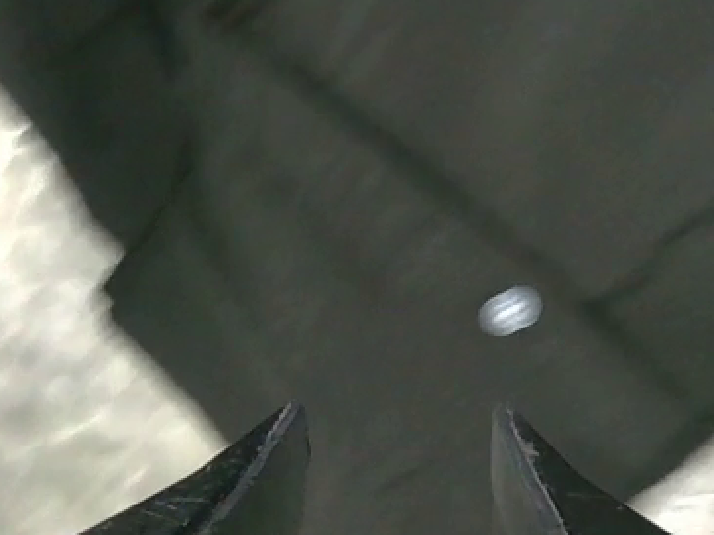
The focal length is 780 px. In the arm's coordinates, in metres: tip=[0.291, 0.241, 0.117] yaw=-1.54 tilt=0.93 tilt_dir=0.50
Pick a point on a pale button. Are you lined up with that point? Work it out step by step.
Pale button: at (510, 309)
Where the gripper would land, going straight down: (555, 378)
Offset right in the image ≈ -0.012 m
Offset up in the image ≈ 0.019 m
Image right, in the arm's axes = (cos(yaw), sin(yaw)) = (cos(-1.54), sin(-1.54)) = (0.031, -1.000)
Image up, in the arm's axes = (-sin(yaw), cos(yaw)) = (1.000, 0.031)
Move = offset right · image right + offset up · image up = -0.012 · (0.031, -1.000) + 0.019 · (1.000, 0.031) = (0.019, 0.013) m
Target = tip + move = (0.291, 0.241) + (0.019, 0.013) = (0.310, 0.254) m
Distance to move = √(0.019² + 0.013²) = 0.023 m
Lined up (within 0.02 m)? 0.023 ≥ 0.02, so no
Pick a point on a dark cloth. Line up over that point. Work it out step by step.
Dark cloth: at (427, 160)
Where the gripper would land, going straight down: (555, 378)
Offset right in the image ≈ -0.040 m
Offset up in the image ≈ 0.062 m
Image right, in the arm's axes = (cos(yaw), sin(yaw)) = (cos(-1.54), sin(-1.54)) = (0.031, -1.000)
Image up, in the arm's axes = (-sin(yaw), cos(yaw)) = (1.000, 0.031)
Move = offset right · image right + offset up · image up = -0.040 · (0.031, -1.000) + 0.062 · (1.000, 0.031) = (0.061, 0.042) m
Target = tip + move = (0.291, 0.241) + (0.061, 0.042) = (0.352, 0.283) m
Distance to move = √(0.061² + 0.042²) = 0.074 m
Lined up to begin with (within 0.02 m)? 0.074 ≥ 0.02, so no
